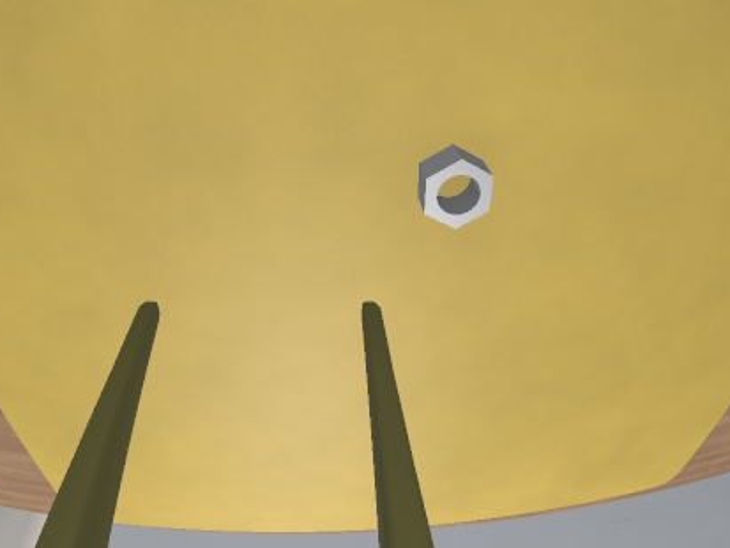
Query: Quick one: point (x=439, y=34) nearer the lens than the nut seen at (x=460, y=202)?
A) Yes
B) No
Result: A)
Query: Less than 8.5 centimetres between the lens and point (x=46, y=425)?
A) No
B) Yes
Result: A)
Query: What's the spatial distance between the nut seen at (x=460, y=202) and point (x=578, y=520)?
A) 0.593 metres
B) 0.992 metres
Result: A)
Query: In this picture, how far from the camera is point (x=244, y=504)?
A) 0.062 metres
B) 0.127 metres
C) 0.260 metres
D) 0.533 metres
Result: C)
